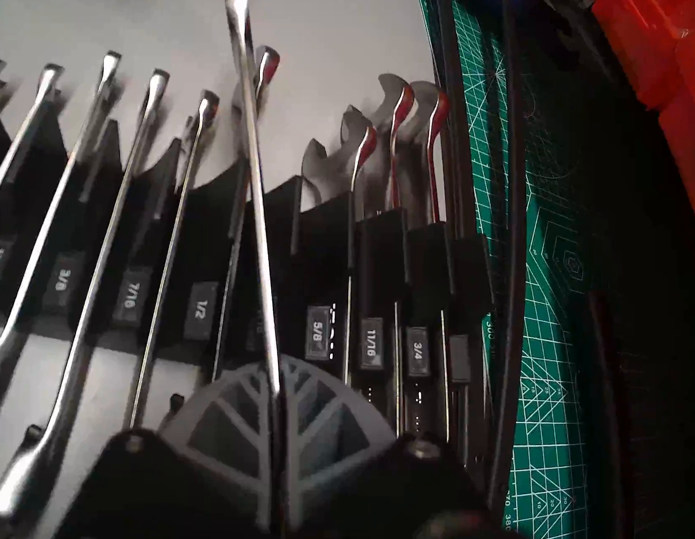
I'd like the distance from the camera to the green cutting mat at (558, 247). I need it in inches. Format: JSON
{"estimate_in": 9.8}

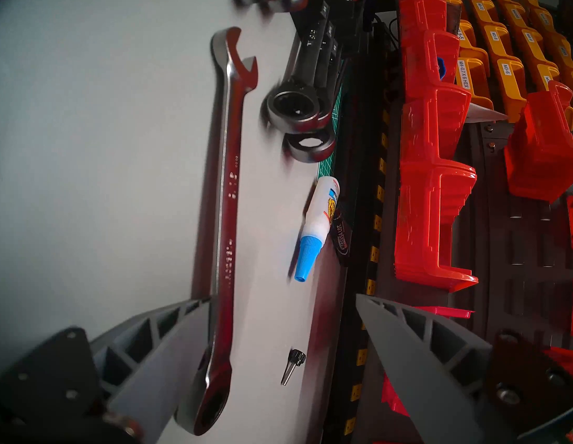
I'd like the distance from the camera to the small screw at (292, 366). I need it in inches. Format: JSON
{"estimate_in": 8.5}

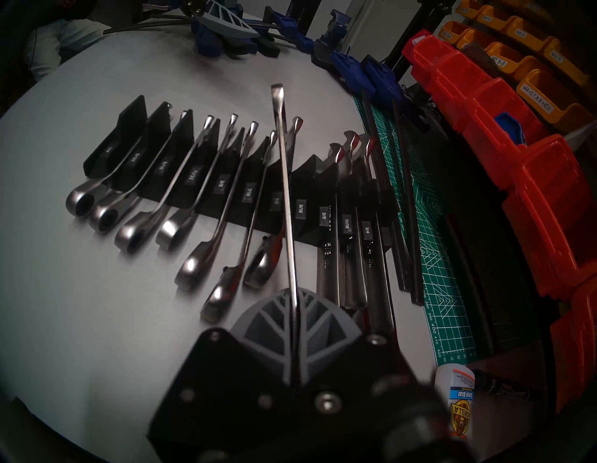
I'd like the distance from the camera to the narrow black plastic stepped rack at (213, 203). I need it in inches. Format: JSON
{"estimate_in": 5.6}

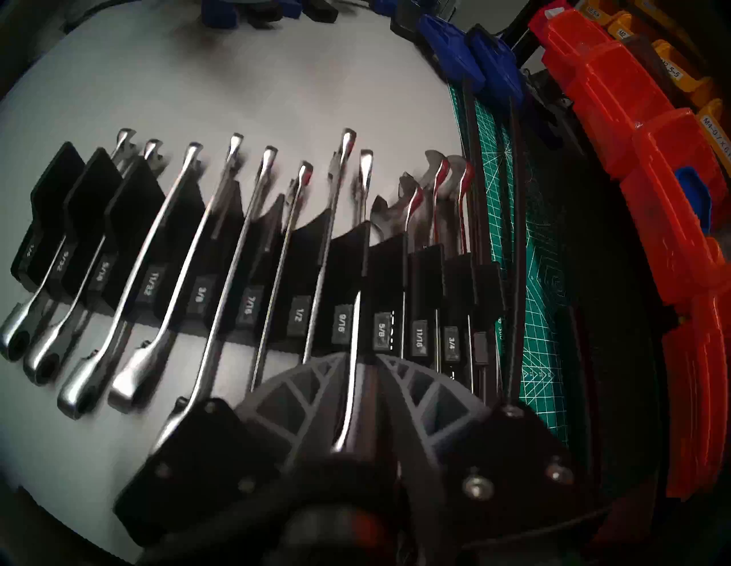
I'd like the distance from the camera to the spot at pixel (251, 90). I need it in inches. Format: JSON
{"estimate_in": 7.1}

